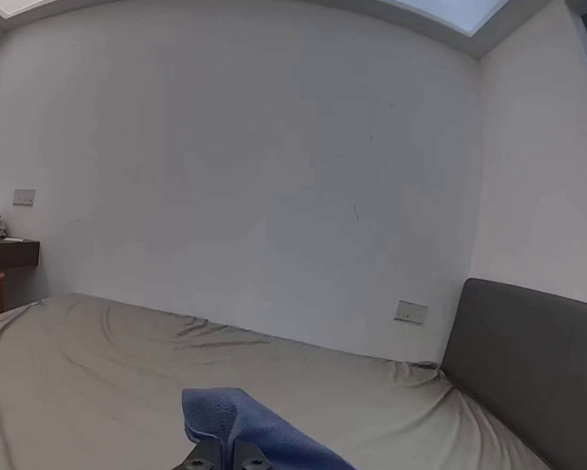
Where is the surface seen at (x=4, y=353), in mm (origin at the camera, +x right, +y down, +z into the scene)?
(-793, 285, 528)

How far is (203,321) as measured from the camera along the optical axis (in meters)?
1.334

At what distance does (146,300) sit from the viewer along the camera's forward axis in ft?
4.374

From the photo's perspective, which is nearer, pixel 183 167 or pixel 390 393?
pixel 390 393

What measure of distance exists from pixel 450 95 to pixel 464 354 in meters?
1.357

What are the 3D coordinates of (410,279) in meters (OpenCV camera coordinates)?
(0.584, 0.193, 1.449)

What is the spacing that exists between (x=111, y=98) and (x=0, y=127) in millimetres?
892

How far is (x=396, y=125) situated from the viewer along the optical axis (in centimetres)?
148.7

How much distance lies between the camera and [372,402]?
87.5 cm

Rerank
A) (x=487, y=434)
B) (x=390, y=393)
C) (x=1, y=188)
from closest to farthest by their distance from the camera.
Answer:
(x=487, y=434) → (x=390, y=393) → (x=1, y=188)

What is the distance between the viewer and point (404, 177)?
1473 millimetres

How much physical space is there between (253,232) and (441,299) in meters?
1.002

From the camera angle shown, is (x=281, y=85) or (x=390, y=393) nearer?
(x=390, y=393)

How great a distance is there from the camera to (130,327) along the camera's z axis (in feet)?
3.332

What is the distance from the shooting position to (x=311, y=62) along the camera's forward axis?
4.818 feet

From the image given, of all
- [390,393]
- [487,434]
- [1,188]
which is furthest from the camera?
[1,188]

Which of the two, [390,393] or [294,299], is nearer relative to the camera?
[390,393]

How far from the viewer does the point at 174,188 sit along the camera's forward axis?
4.505 feet

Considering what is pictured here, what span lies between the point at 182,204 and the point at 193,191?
0.270 ft

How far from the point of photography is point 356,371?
114.2 cm

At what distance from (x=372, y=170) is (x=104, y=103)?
4.653 feet

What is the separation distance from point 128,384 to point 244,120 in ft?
4.059

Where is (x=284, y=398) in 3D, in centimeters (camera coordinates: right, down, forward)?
(-1.2, 45.6, 77.6)
